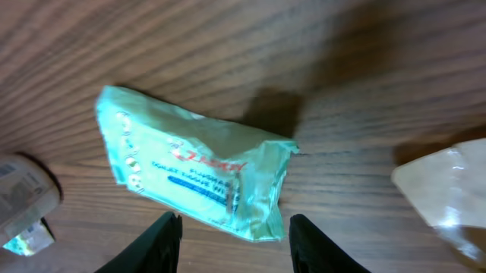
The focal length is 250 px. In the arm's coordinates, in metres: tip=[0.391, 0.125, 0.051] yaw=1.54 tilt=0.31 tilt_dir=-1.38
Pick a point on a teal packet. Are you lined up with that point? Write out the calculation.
Teal packet: at (203, 163)
Where the gripper would land: (259, 179)
Offset right in the image ≈ -0.029 m
Offset up in the image ≈ 0.005 m
Image right, in the arm's axes = (cos(yaw), sin(yaw)) = (cos(1.54), sin(1.54)) = (0.031, 1.000)
Image up, in the arm's axes = (-sin(yaw), cos(yaw)) = (-1.000, 0.031)
Move = offset right × image right + offset up × image up = -0.029 × (0.031, 1.000) + 0.005 × (-1.000, 0.031) = (-0.006, -0.029) m
Goal = tip + move = (0.391, 0.125) + (-0.006, -0.029) = (0.385, 0.096) m
Length of the move = √((-0.006)² + (-0.029)²) = 0.030 m
Lined up (within 0.02 m)? 0.030 ≥ 0.02, so no
